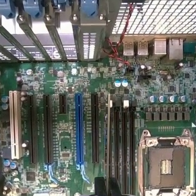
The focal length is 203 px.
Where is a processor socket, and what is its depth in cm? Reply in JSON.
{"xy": [167, 164], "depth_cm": 27.1}
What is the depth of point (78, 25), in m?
0.157
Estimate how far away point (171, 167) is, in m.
0.271
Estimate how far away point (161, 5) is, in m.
0.157
